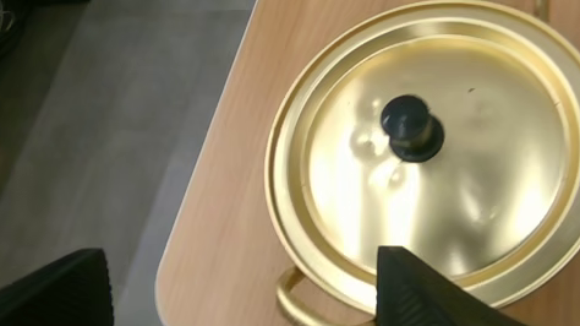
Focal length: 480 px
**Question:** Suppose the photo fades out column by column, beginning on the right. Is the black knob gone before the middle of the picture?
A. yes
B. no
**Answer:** A

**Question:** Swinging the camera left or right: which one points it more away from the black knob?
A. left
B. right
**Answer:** A

